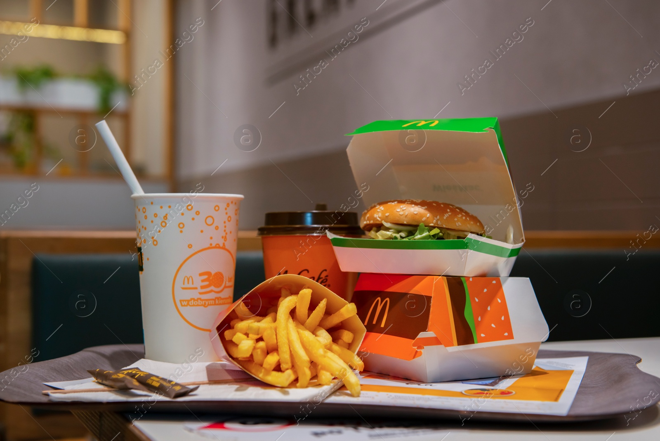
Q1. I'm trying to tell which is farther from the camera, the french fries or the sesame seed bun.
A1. The sesame seed bun

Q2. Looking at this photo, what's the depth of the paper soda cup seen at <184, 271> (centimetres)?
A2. 69.4 centimetres

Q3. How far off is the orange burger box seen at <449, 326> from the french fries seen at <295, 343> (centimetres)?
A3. 13.0 centimetres

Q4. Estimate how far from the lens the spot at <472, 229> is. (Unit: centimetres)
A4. 71.6 centimetres

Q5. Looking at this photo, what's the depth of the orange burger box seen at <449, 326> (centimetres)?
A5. 66.2 centimetres

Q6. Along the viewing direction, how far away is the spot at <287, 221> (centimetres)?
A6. 74.7 centimetres

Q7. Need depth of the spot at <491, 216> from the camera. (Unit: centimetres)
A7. 77.4 centimetres

